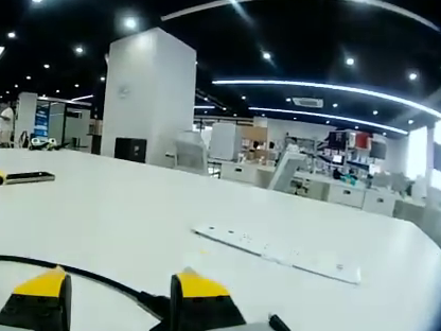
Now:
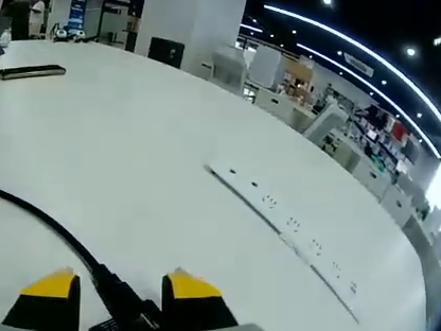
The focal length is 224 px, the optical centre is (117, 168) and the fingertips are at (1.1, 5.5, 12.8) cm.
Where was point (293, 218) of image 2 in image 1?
[269, 242]
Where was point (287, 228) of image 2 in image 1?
[266, 250]
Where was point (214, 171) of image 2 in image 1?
[197, 231]
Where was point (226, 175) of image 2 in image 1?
[207, 231]
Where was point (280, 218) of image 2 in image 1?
[258, 245]
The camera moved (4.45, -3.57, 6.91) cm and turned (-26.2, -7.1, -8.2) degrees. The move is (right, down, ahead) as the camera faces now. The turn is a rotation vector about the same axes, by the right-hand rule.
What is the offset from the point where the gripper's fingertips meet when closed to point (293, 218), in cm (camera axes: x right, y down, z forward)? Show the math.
In image 1: (269, 242)
Lens distortion: too large to triangulate
Depth ≈ 20.6 cm
Right of the camera ≈ 21.4 cm
Down from the camera ≈ 6.0 cm
Offset = (right, down, depth) - fingertips = (21.4, 6.0, 20.6) - (1.1, 5.5, 12.8) = (20.3, 0.5, 7.8) cm
Would the fingertips close on that exact spot? no
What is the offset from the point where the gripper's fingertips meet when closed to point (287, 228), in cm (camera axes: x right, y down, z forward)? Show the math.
In image 1: (266, 250)
Lens distortion: too large to triangulate
Depth ≈ 19.0 cm
Right of the camera ≈ 19.0 cm
Down from the camera ≈ 6.7 cm
Offset = (right, down, depth) - fingertips = (19.0, 6.7, 19.0) - (1.1, 5.5, 12.8) = (17.9, 1.2, 6.2) cm
Would the fingertips close on that exact spot? no
